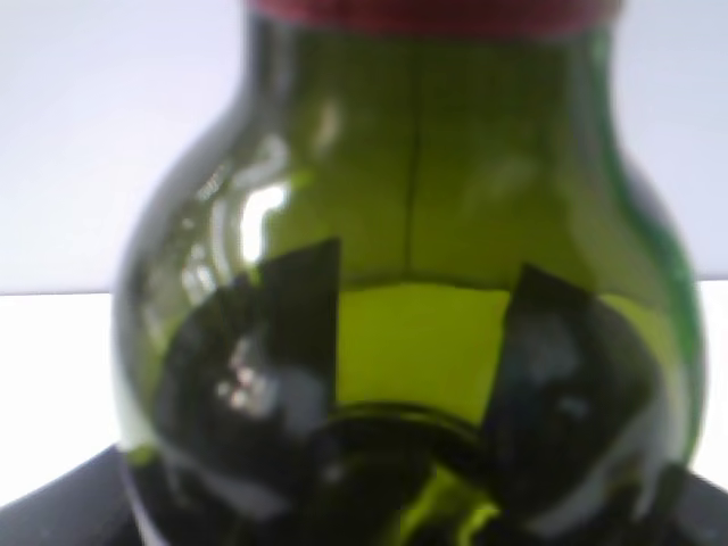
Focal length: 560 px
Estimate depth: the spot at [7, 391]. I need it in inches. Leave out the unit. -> 11.0
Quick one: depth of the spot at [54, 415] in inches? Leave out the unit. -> 10.5
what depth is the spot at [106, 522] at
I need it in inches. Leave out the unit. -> 2.5
